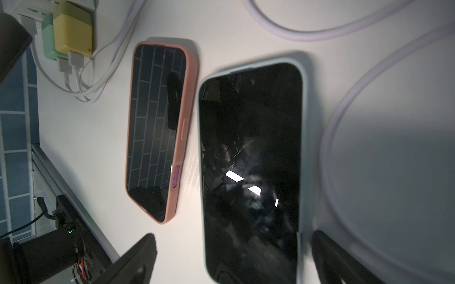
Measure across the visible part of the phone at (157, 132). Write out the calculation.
Physical size ~ 14.3 cm
Opposite edges: (149, 214), (167, 43)
Size in the image = sqrt((167 - 149)**2 + (214 - 43)**2) = 172 px
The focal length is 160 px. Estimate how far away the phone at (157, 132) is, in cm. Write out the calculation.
Distance from the camera = focal length * physical size / size in the image = 160 * 14.3 / 172 = 13.3 cm
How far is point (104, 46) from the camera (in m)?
0.184
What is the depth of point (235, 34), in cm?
10.5
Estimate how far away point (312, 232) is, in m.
0.094
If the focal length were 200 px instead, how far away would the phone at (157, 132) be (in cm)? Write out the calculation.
Distance from the camera = focal length * physical size / size in the image = 200 * 14.3 / 172 = 16.6 cm
